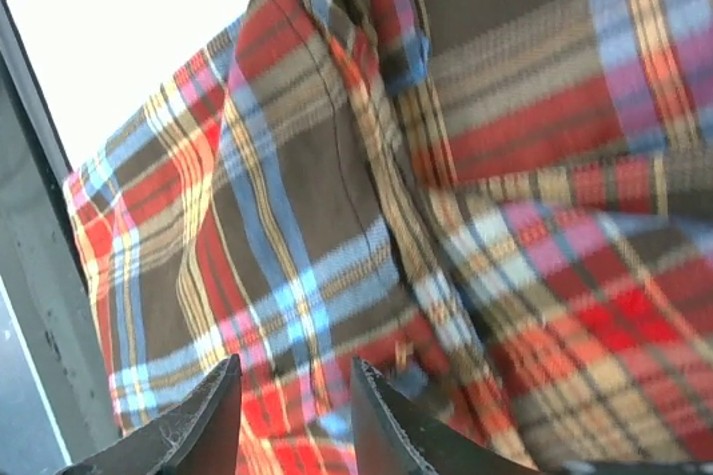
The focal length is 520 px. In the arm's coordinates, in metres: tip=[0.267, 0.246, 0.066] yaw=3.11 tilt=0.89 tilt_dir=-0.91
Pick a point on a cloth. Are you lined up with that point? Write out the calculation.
Cloth: at (457, 183)
Spot straight below the gripper: (330, 358)
Offset right in the picture ≈ 0.029 m
Offset up in the picture ≈ 0.053 m
Picture right, in the arm's axes = (cos(yaw), sin(yaw)) = (cos(3.11), sin(3.11)) = (-1.000, 0.032)
Picture up, in the arm's axes = (-sin(yaw), cos(yaw)) = (-0.032, -1.000)
Move = offset right × picture right + offset up × picture up = 0.029 × (-1.000, 0.032) + 0.053 × (-0.032, -1.000) = (-0.031, -0.052) m
Goal = tip + move = (0.267, 0.246) + (-0.031, -0.052) = (0.236, 0.194) m
Distance to move = √((-0.031)² + (-0.052)²) = 0.061 m
Lined up (within 0.02 m)? 0.061 ≥ 0.02, so no
